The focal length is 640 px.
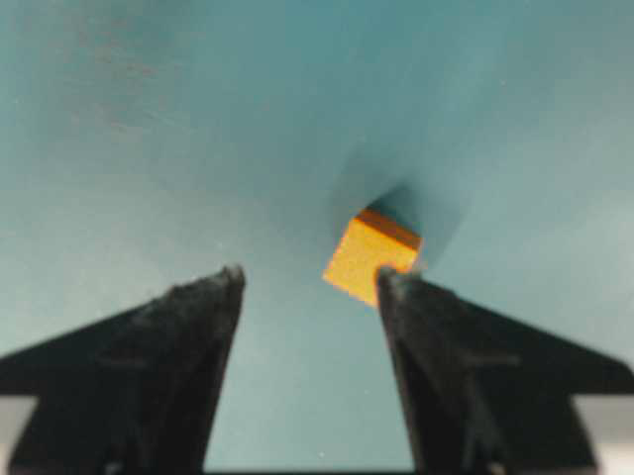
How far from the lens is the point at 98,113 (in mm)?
259

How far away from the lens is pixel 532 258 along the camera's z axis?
23.5 cm

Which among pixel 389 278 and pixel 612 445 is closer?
pixel 612 445

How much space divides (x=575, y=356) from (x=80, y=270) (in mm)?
236

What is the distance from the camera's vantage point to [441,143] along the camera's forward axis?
0.232 metres

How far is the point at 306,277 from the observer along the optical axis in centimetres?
25.7

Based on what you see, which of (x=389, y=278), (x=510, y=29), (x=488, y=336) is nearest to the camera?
(x=488, y=336)

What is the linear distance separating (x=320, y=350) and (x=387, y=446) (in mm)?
51

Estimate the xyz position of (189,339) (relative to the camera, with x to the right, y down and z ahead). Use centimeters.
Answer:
(-2.1, 1.6, 11.0)

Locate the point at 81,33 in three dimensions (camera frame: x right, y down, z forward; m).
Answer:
(-0.090, -0.083, 0.251)

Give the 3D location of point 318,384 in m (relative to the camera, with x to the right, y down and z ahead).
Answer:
(0.002, 0.058, 0.269)

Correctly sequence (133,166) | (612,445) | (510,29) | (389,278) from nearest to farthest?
(612,445), (389,278), (510,29), (133,166)

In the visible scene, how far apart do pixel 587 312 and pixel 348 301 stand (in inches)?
3.50

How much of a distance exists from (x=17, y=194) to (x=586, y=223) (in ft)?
0.755

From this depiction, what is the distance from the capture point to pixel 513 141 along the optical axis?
0.740ft

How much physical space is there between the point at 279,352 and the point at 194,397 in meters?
0.145

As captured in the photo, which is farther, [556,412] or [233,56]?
[233,56]

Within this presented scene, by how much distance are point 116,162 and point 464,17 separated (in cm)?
14.6

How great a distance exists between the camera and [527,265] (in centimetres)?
23.6

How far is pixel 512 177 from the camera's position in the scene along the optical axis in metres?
0.229

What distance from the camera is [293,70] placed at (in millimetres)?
237

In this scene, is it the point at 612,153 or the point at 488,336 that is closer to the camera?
the point at 488,336

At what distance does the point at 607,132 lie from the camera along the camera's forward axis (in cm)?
21.7
